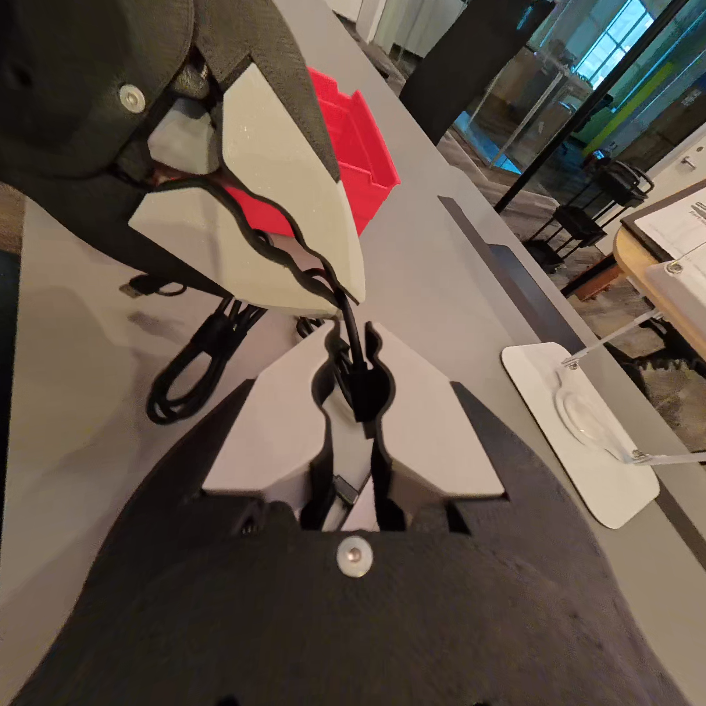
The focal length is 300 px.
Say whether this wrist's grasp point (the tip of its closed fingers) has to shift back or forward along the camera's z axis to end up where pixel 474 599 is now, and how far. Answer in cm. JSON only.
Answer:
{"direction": "back", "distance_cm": 10.7}

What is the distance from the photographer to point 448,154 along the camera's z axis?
9.640ft

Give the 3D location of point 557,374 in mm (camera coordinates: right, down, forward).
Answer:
(293, 31, 423)

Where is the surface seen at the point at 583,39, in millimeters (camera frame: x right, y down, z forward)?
(3105, -4237, 3999)

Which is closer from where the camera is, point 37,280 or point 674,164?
point 37,280

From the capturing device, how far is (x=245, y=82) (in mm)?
89

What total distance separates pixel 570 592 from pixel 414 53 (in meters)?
6.153

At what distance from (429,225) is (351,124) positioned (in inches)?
7.65

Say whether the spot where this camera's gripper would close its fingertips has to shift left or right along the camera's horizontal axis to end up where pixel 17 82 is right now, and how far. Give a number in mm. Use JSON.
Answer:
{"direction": "left", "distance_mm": 85}

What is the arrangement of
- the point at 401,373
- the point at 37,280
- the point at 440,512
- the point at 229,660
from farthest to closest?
the point at 37,280 → the point at 401,373 → the point at 440,512 → the point at 229,660

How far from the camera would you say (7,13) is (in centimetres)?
6.9

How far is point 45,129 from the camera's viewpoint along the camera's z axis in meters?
0.080

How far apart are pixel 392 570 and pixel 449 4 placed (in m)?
5.984

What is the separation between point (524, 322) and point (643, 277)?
184 mm

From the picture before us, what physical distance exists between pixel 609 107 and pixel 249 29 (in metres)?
6.765

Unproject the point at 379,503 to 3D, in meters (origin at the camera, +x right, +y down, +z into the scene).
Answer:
(0.021, 0.117, 0.230)

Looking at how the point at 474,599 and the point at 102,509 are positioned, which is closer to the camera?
the point at 474,599

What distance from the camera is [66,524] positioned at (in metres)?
0.160

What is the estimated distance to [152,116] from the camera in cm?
8.9

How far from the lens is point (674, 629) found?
0.281 metres

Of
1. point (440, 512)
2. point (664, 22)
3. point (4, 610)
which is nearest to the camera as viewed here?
point (440, 512)

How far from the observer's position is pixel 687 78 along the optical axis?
11.439ft

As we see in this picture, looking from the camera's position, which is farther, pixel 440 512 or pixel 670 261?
pixel 670 261

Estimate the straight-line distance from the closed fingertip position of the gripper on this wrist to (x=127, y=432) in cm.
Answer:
16.6

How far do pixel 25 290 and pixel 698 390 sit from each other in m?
3.784

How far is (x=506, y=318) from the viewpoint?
0.455m

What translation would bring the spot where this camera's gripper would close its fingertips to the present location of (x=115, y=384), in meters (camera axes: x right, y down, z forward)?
(-0.164, 0.037, 0.051)
